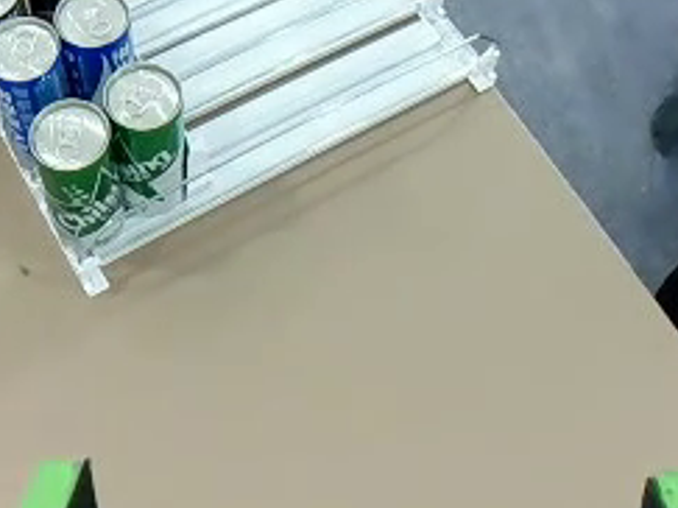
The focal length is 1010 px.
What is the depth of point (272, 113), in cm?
79.5
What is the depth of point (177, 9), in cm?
82.9
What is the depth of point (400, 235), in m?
0.77
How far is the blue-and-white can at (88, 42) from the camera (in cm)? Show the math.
True span ~ 4.7 cm
Endpoints: (62, 48), (130, 34)
Apparent span = sqrt((130 - 62)**2 + (48 - 34)**2) = 69 px
Depth = focal length * true span / apparent span = 1010 * 4.7 / 69 = 68.8 cm
